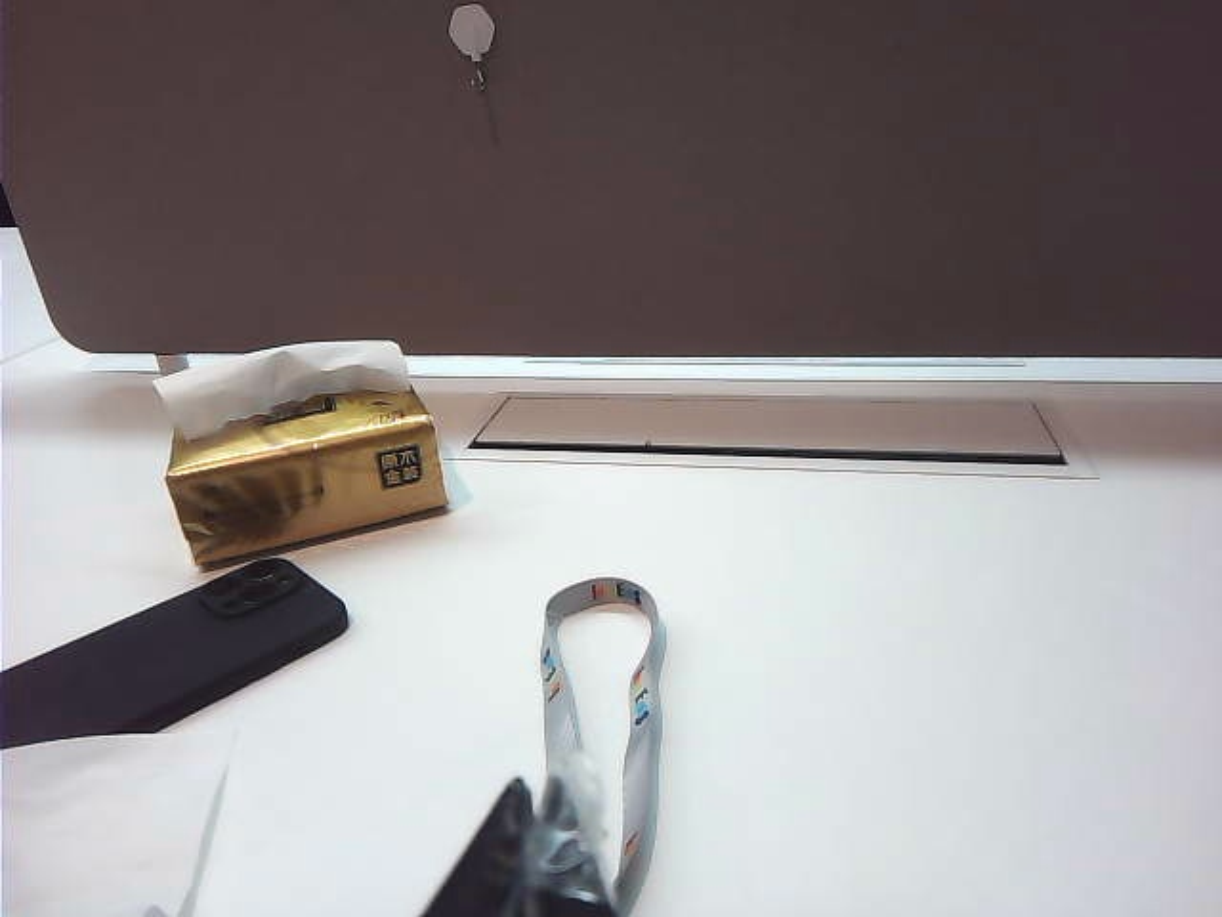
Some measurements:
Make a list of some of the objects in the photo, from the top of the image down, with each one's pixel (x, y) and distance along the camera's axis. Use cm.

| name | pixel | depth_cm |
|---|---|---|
| dark brown partition panel | [629, 176] | 60.4 |
| white paper sheet | [201, 400] | 46.2 |
| gold tissue pack | [317, 467] | 46.2 |
| black smartphone | [149, 669] | 37.2 |
| white paper sheet | [109, 826] | 30.6 |

